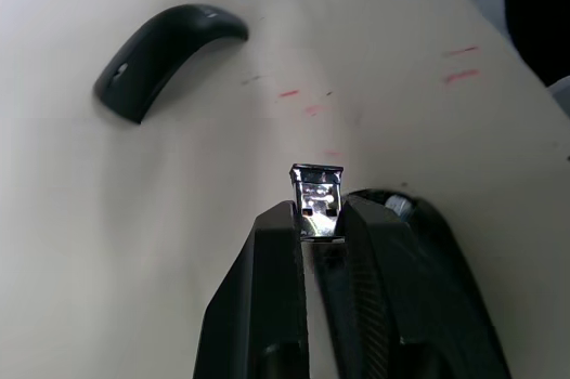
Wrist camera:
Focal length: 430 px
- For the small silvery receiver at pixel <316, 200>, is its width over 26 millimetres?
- Nope.
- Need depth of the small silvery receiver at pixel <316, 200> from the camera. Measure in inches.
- Close to 4.0 inches.
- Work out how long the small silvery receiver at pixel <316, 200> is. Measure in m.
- Around 0.018 metres, longest side.
